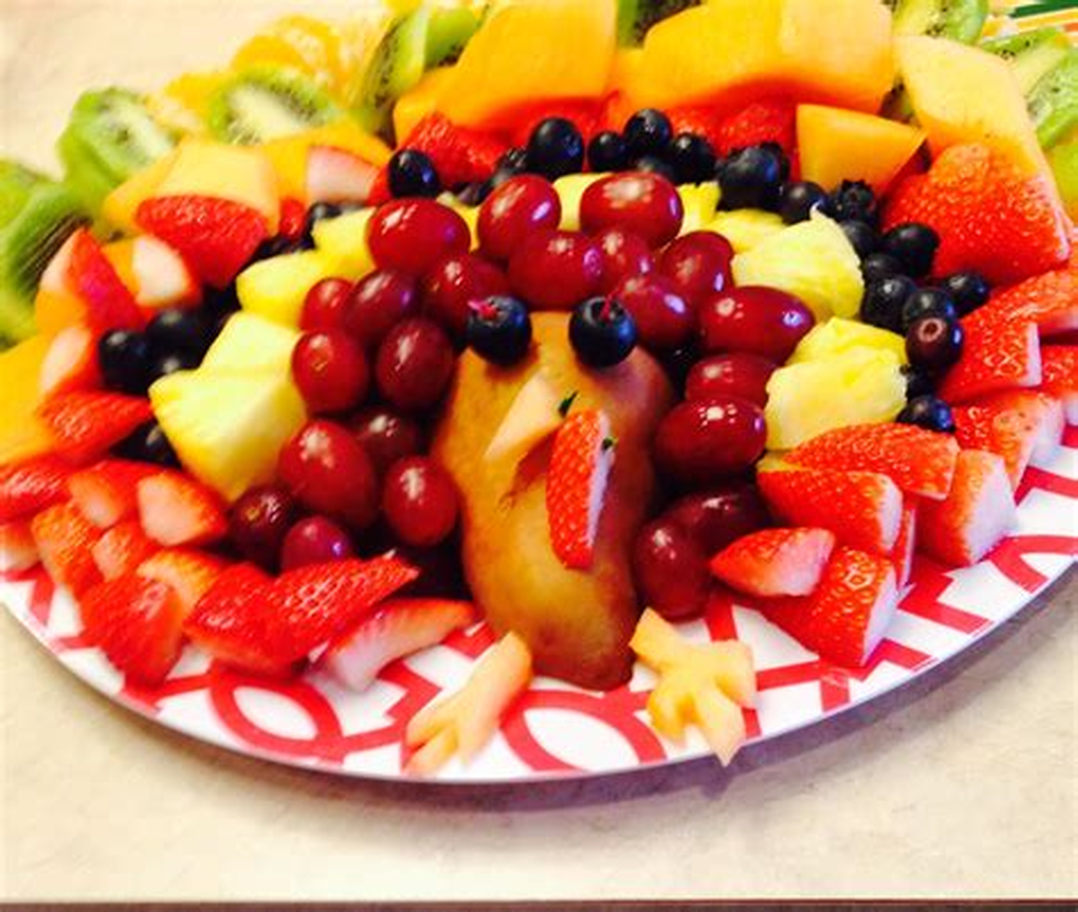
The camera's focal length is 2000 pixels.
> how wide the red grape at (x=710, y=440) is?
Around 16 millimetres across.
> Tell me the width of the pineapple chunk at (x=228, y=424) in the real world.
About 30 millimetres across.
> In the real world, how long is the strawberry at (x=983, y=214)?
It's about 42 millimetres long.
> Okay, the cantaloupe chunk at (x=853, y=146) versus the blueberry at (x=499, y=330): which one's closer to the camera?
The blueberry is closer to the camera.
> How long is the red grape at (x=710, y=440) at its longest point?
Around 22 millimetres, longest side.
> Ignore everything else; how wide is the blueberry at (x=499, y=330)?
About 14 millimetres, judging by the image.
